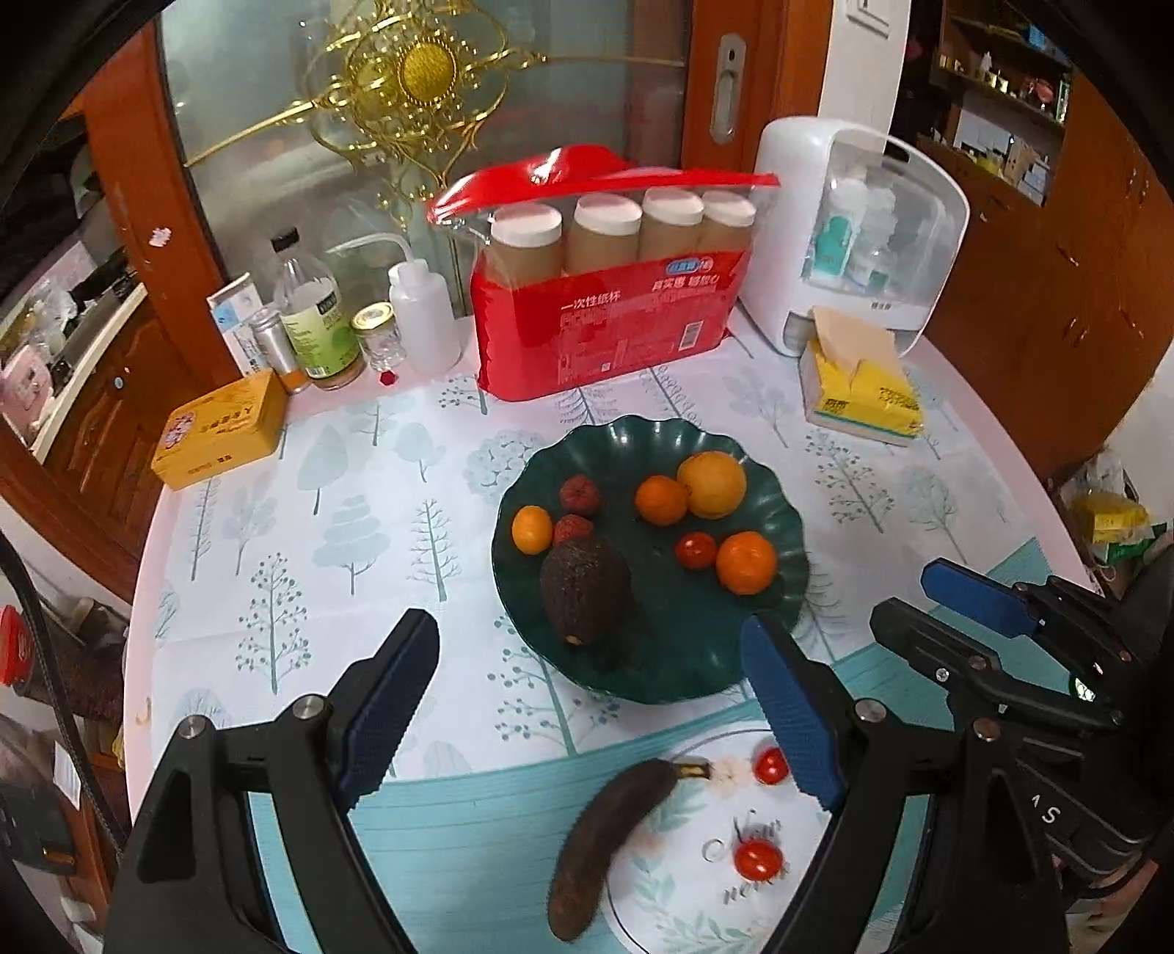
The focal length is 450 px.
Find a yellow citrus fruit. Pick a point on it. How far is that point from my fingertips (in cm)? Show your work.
Where the fingertips would meet: at (583, 615), depth: about 13.1 cm
Yellow citrus fruit: at (711, 478), depth: about 33.4 cm
Forward = object depth - fingertip depth = 33.4 - 13.1 = 20.3 cm
Right of the fingertips: about 9.7 cm
Down from the fingertips: about -4.9 cm
Straight-line distance = sqrt(forward^2 + right^2 + down^2) = sqrt(20.3^2 + 9.7^2 + (-4.9)^2) = 23.0 cm
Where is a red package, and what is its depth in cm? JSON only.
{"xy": [564, 332], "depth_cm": 37.6}
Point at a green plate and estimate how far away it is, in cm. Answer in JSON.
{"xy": [674, 647], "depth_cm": 30.2}
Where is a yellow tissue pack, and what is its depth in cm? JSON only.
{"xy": [858, 389], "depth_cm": 38.9}
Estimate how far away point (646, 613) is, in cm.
31.7
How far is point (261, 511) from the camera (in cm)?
36.9
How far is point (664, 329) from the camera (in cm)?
42.5
